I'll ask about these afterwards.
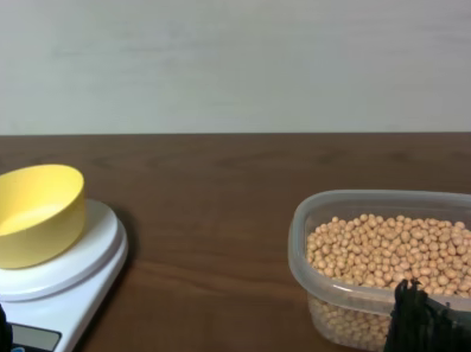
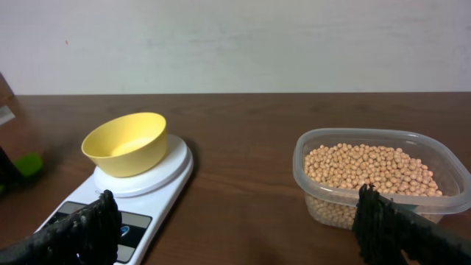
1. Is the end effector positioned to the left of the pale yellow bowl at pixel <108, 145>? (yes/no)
No.
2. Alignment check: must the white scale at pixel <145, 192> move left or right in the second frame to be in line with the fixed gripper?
right
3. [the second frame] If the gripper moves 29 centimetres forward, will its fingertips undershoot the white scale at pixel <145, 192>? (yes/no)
No.
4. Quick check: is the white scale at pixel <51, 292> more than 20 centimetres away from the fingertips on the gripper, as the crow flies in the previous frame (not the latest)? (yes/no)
Yes.
